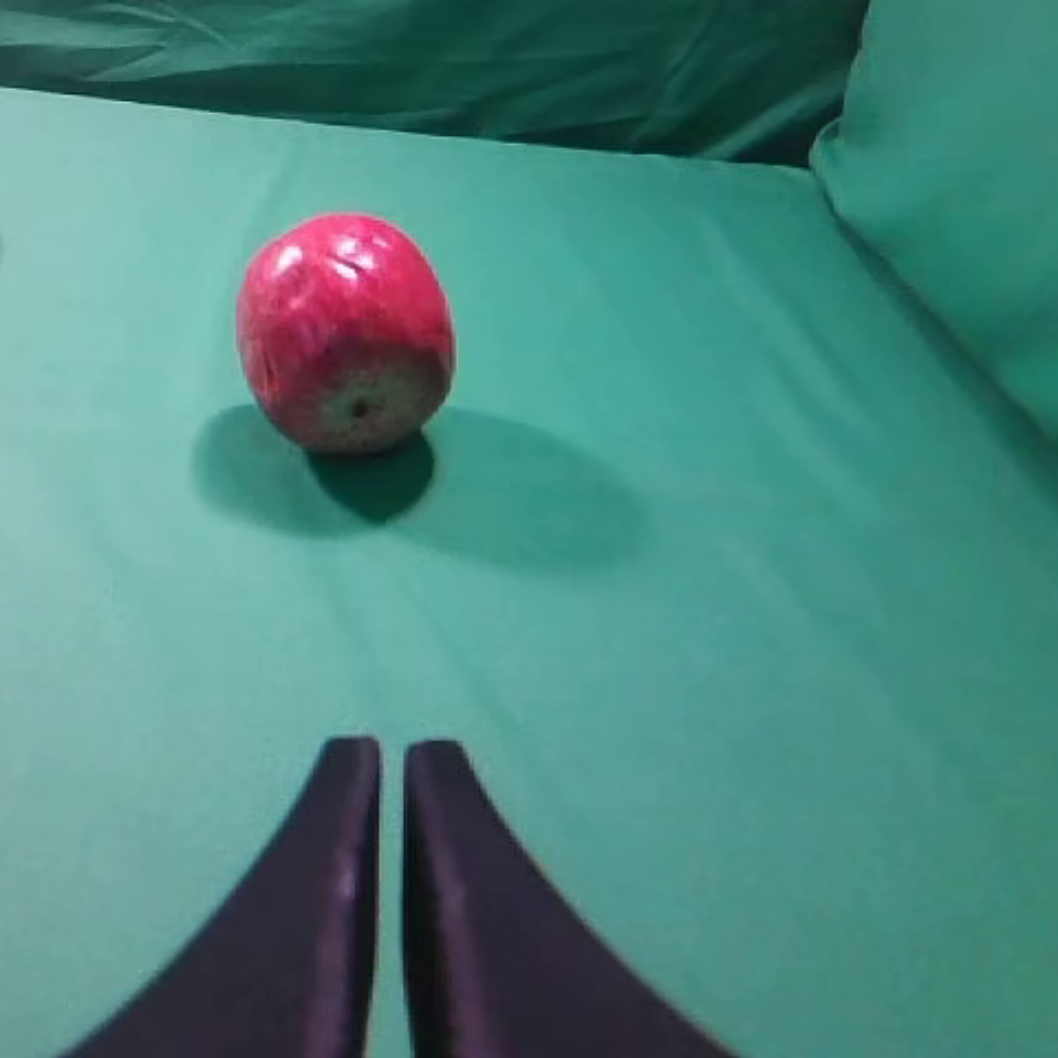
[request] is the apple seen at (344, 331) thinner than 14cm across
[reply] Yep
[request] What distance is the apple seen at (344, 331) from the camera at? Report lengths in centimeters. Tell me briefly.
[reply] Maybe 35.5cm.
